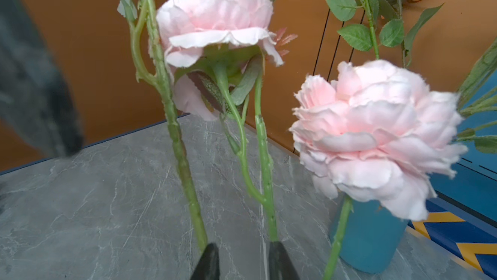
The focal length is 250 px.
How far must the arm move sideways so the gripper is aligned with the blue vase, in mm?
right by 194
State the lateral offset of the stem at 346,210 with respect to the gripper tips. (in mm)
right by 54
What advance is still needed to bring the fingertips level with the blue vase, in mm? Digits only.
191
